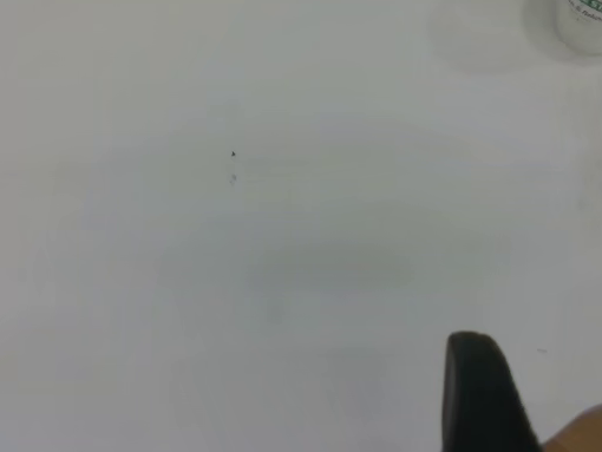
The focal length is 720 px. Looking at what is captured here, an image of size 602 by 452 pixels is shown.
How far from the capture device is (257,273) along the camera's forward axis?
1.714 ft

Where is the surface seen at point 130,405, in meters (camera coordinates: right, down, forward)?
(-0.114, 0.120, 0.492)

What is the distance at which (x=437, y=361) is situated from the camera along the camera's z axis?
1.585 ft

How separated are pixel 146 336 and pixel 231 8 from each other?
0.965ft

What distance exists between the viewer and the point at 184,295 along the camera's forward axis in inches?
20.51

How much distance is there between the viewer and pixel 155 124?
58.5 centimetres

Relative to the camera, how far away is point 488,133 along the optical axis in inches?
21.75

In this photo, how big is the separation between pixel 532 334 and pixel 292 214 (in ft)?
0.62

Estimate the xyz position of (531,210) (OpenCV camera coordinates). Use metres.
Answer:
(0.168, -0.011, 0.522)

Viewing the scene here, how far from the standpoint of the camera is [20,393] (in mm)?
503

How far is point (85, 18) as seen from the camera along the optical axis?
0.64 m

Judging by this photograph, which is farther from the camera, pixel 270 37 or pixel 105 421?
pixel 270 37

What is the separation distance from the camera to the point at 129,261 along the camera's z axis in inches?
21.12

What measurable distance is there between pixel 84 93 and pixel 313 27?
0.20 meters

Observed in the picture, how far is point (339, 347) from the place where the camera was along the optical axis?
494 mm

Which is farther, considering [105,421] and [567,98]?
[567,98]

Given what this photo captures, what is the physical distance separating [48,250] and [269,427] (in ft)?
0.70

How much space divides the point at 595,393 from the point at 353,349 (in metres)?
0.16

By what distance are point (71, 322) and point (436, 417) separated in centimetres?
26.1

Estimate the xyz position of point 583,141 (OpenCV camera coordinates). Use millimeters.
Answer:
(213, -64, 542)
